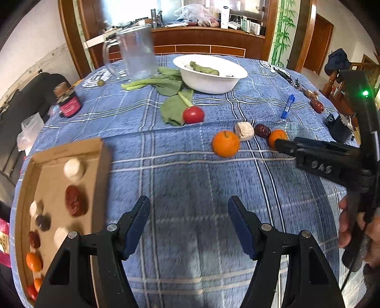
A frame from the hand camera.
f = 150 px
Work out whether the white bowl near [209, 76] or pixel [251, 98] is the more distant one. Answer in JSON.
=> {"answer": "pixel [251, 98]"}
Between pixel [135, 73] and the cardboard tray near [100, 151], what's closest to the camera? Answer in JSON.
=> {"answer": "cardboard tray near [100, 151]"}
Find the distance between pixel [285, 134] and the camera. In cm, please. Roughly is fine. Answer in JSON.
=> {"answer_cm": 18}
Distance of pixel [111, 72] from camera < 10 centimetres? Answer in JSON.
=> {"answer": false}
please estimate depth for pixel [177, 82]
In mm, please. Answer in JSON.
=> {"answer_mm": 265}
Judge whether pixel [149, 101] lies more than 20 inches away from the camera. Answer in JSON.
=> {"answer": false}
